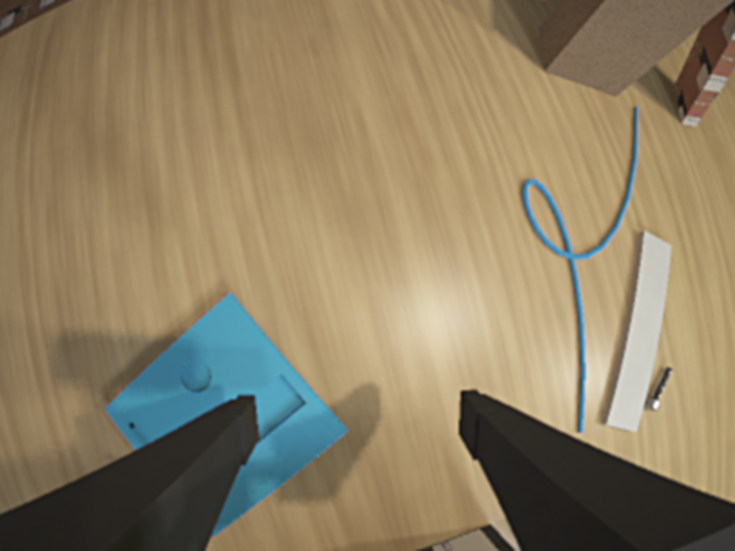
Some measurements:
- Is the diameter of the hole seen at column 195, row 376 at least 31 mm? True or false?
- False
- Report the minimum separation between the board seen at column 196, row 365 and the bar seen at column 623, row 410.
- 176 mm
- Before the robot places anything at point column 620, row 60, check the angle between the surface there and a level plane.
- 90°
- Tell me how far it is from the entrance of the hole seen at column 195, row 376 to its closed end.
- 4 mm
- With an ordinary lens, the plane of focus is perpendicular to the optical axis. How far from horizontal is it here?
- 10°
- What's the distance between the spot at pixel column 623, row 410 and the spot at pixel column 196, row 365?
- 282 mm
